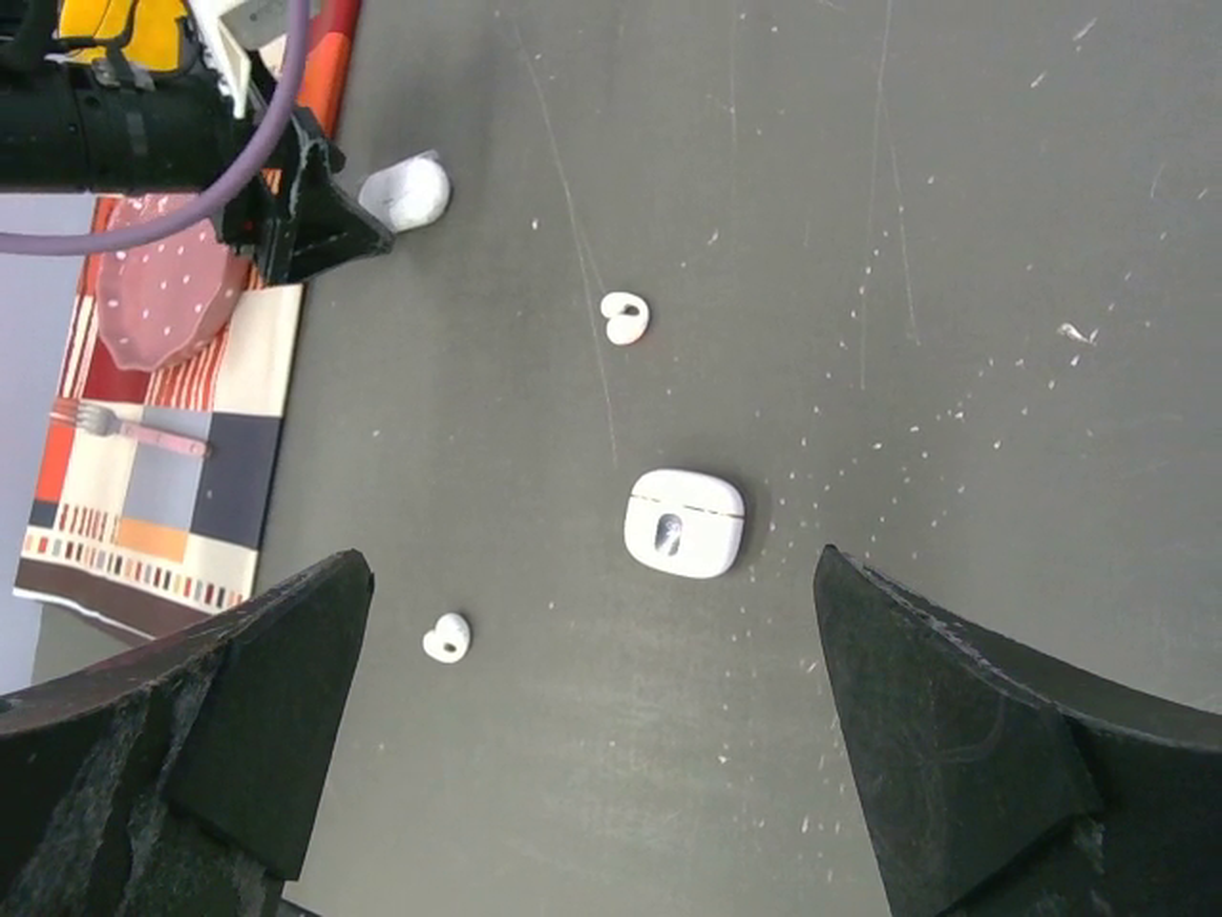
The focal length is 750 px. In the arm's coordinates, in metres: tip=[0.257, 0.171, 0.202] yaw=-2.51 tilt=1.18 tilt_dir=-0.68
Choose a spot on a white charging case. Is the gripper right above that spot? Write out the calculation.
White charging case: at (684, 514)
Spot straight below the gripper: (839, 604)
Offset right in the image: about -0.057 m
Offset up in the image: about 0.038 m
Image right, in the arm's axes = (cos(yaw), sin(yaw)) = (cos(-2.51), sin(-2.51)) = (-0.807, -0.590)
Image up, in the arm's axes = (-sin(yaw), cos(yaw)) = (0.590, -0.807)
Move = offset right * image right + offset up * image up = -0.057 * (-0.807, -0.590) + 0.038 * (0.590, -0.807) = (0.068, 0.003) m
New position = tip + move = (0.257, 0.171) + (0.068, 0.003) = (0.325, 0.174) m
Distance to move = sqrt(0.068^2 + 0.003^2) = 0.068 m
Lined up (within 0.02 m)? 0.068 >= 0.02, so no
